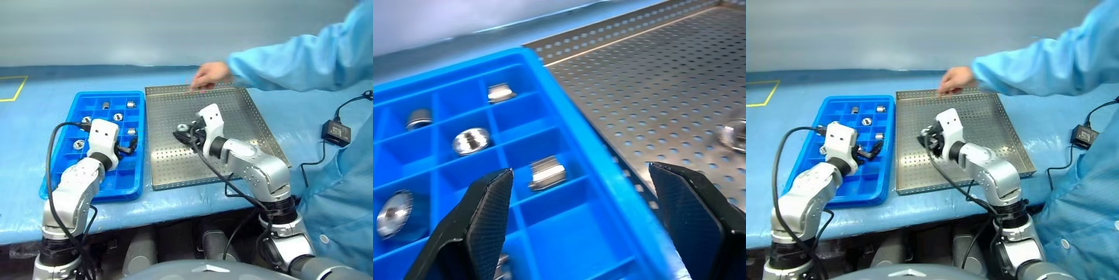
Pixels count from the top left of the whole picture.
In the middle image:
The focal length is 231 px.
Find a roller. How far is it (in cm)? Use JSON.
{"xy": [546, 172], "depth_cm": 16.0}
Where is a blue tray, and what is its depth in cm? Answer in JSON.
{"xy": [577, 146], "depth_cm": 15.8}
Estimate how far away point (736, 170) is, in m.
0.197
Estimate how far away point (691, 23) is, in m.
0.405
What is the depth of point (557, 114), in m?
0.183
